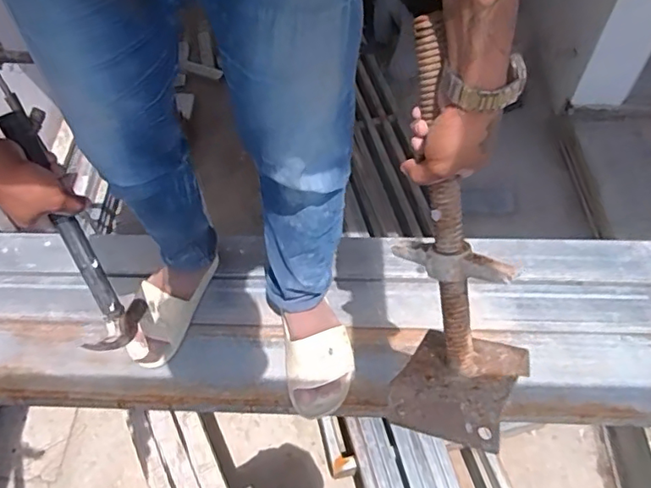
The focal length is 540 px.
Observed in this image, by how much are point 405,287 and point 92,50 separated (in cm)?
74.4

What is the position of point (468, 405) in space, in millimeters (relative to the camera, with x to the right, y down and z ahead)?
(150, 170, 595)

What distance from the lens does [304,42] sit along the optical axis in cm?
51.6

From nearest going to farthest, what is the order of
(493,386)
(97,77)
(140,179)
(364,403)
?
1. (97,77)
2. (493,386)
3. (140,179)
4. (364,403)

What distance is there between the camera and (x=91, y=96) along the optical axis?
55.4cm

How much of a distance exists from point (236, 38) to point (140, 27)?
0.329 ft

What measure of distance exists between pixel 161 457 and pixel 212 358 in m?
1.27

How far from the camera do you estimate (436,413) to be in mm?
617

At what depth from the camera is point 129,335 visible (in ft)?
2.42

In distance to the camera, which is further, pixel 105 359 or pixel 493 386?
pixel 105 359

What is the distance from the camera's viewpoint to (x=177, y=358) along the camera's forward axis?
1.00 m

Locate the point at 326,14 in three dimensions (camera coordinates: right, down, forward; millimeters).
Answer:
(0, -216, 499)

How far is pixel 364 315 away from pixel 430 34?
2.201 feet

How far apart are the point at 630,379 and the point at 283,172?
28.98 inches

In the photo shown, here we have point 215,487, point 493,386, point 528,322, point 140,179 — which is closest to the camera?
point 493,386

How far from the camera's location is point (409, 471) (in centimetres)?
233.6

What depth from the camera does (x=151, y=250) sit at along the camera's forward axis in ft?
4.02

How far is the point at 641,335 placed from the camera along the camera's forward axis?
1030mm

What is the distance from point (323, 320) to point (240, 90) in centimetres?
52.1

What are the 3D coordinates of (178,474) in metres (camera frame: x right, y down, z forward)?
(-0.555, 0.861, 2.054)

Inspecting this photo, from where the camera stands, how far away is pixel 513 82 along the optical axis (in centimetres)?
46.4

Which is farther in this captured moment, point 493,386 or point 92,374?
point 92,374

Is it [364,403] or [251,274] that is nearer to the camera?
[364,403]
